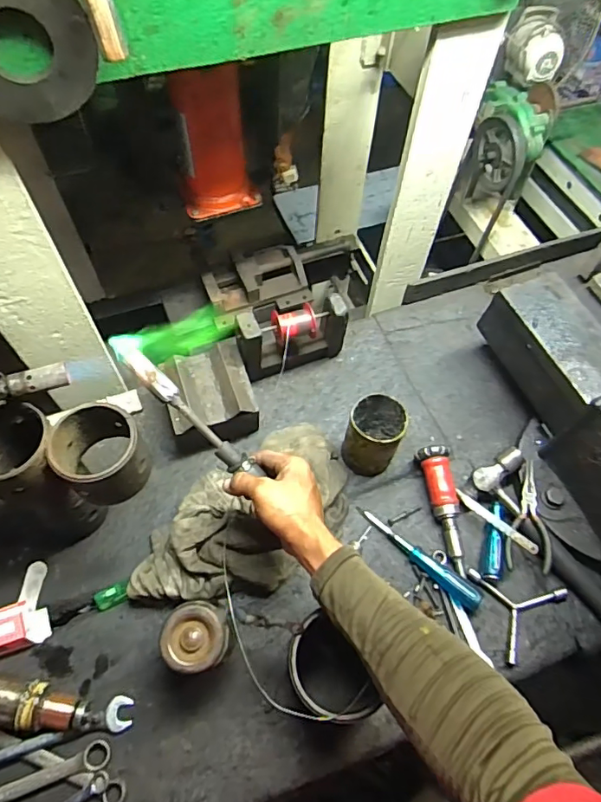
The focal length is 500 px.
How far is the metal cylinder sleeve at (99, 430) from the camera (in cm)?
54.2
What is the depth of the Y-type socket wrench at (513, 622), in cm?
65.3
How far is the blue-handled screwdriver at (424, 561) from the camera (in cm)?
68.2
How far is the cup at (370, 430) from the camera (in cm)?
70.9
